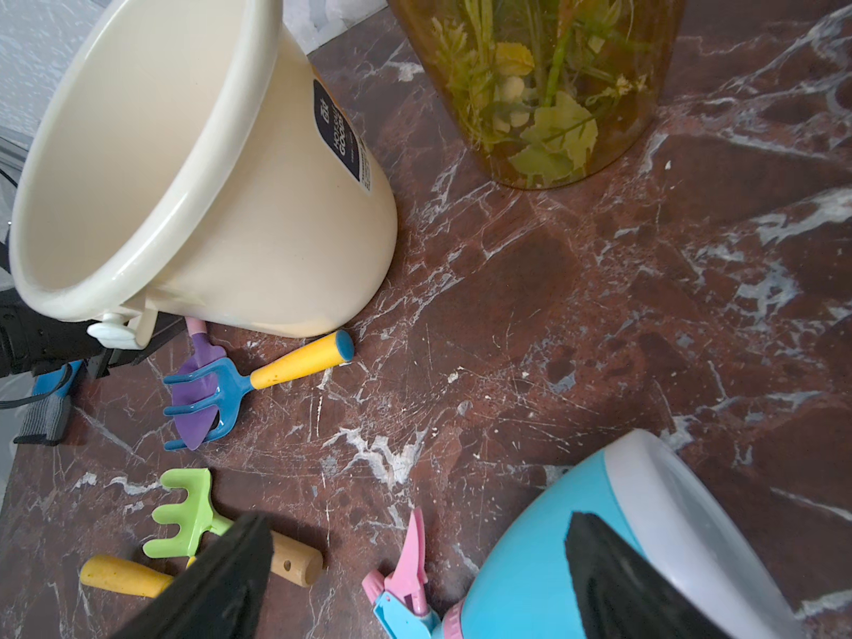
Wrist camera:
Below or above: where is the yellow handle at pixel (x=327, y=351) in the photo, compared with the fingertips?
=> Above.
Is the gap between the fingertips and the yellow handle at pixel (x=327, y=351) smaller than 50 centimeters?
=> Yes.
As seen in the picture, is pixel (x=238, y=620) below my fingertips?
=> Yes.
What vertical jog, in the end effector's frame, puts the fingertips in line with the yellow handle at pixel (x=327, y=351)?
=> 6.5 centimeters down.
